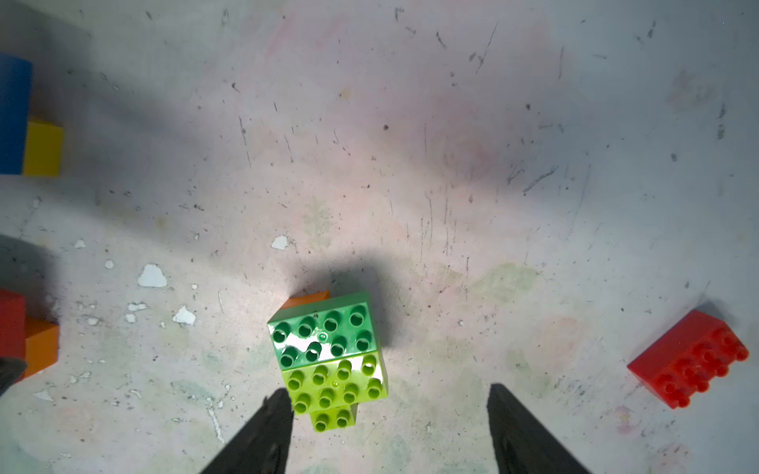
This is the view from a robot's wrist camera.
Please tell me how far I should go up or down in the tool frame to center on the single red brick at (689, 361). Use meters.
Move 0.069 m down.
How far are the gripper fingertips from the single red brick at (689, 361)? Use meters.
My estimate: 0.245 m.
